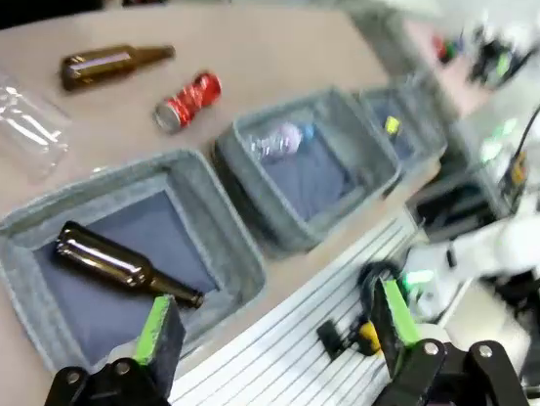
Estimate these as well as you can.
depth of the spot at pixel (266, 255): 55.4 centimeters
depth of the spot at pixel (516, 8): 216.6 centimeters
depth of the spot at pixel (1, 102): 36.7 centimeters
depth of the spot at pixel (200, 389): 54.7 centimeters
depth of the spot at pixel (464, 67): 193.9 centimeters
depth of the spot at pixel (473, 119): 175.6 centimeters
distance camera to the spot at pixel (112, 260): 37.5 centimeters
